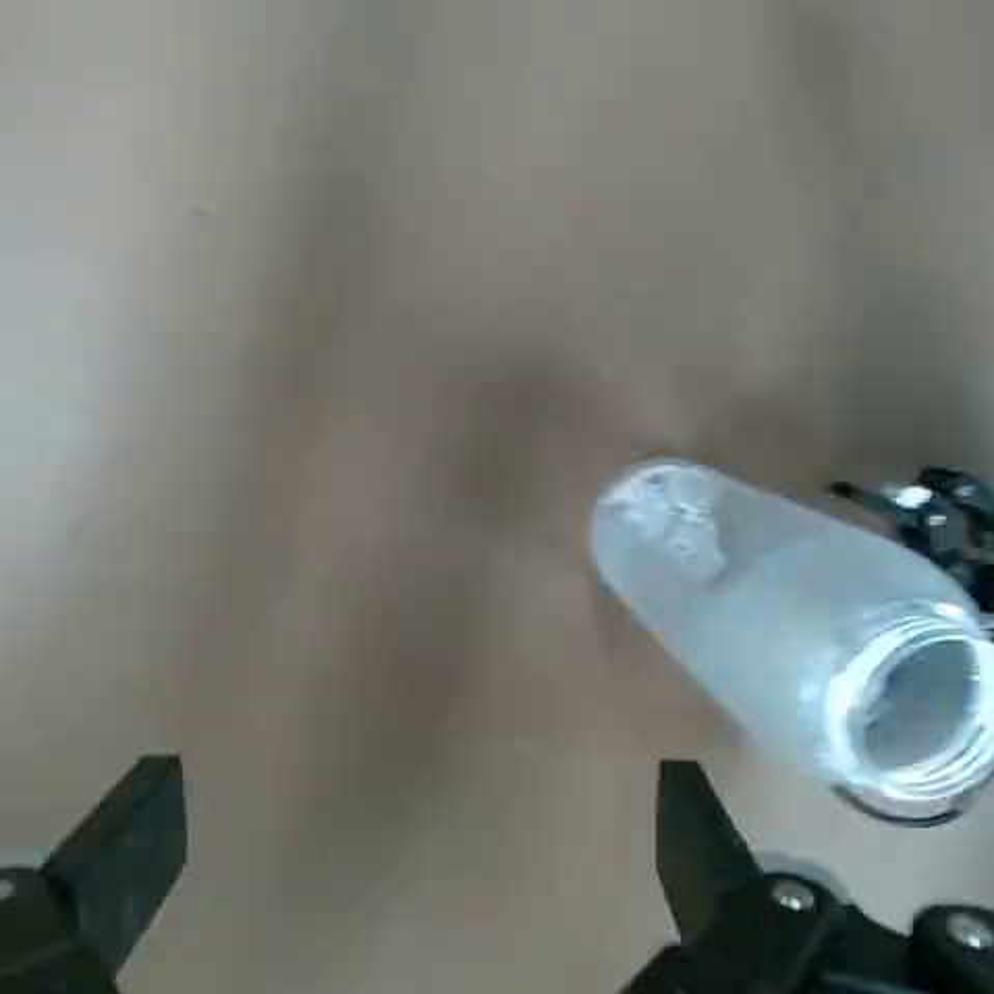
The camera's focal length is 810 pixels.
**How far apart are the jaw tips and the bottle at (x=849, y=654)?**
16.1 cm

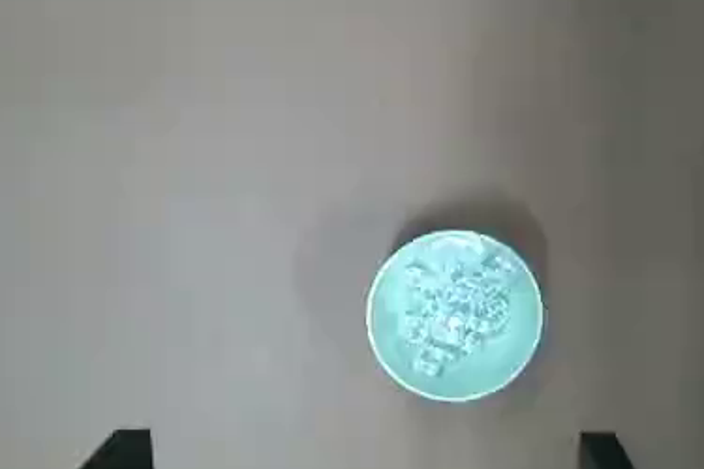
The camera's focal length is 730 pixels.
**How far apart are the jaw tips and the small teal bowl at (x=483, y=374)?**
44.3 cm

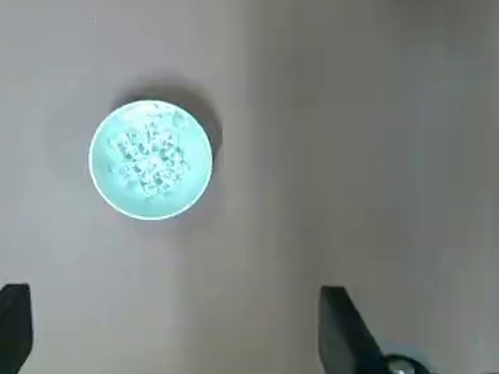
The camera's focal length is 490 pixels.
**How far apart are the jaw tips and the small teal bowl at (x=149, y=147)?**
42.0 cm

